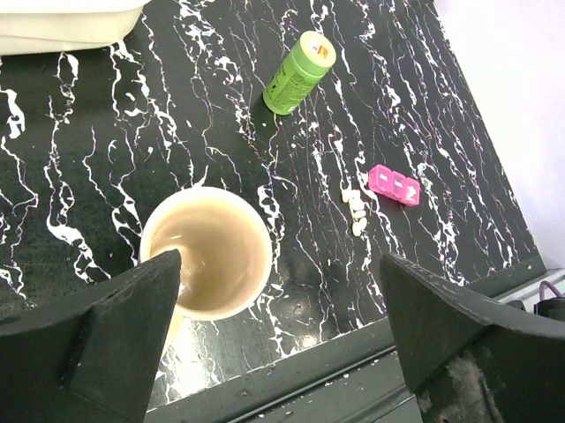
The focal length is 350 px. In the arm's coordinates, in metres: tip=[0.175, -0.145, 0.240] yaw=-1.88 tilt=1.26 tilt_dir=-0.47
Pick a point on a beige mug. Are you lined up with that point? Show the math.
Beige mug: pixel (216, 256)
Where the gripper would land, going straight down: (176, 305)
Offset right in the image ≈ 0.025 m
Offset up in the image ≈ 0.044 m
Image right, in the arm's axes = (cos(yaw), sin(yaw)) = (cos(-1.88), sin(-1.88)) = (-0.304, -0.953)
Image up, in the arm's axes = (-sin(yaw), cos(yaw)) = (0.953, -0.304)
Move = offset right × image right + offset up × image up = 0.025 × (-0.304, -0.953) + 0.044 × (0.953, -0.304) = (0.034, -0.037) m
Goal = tip + move = (0.175, -0.145) + (0.034, -0.037) = (0.209, -0.182) m
Length of the move = √(0.034² + (-0.037)²) = 0.050 m
Lined up (within 0.02 m)? 0.050 ≥ 0.02, so no
